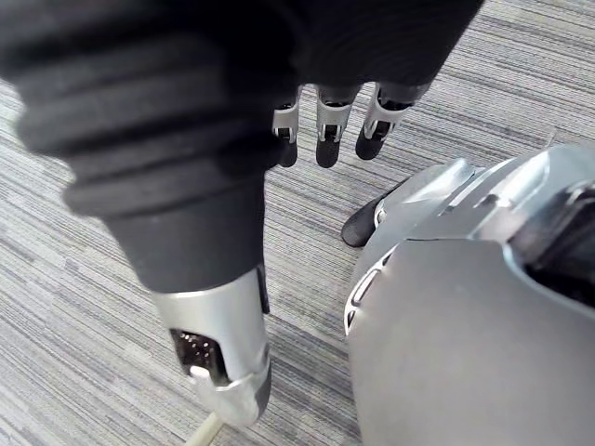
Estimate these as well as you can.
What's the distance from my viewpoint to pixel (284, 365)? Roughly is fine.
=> Approximately 0.59 m.
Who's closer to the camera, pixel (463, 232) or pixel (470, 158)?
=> Pixel (463, 232).
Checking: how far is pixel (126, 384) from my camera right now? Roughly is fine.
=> Approximately 0.68 m.
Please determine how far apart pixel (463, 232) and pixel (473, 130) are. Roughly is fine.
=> Approximately 0.53 m.
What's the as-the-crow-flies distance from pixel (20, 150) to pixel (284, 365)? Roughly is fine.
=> Approximately 0.98 m.
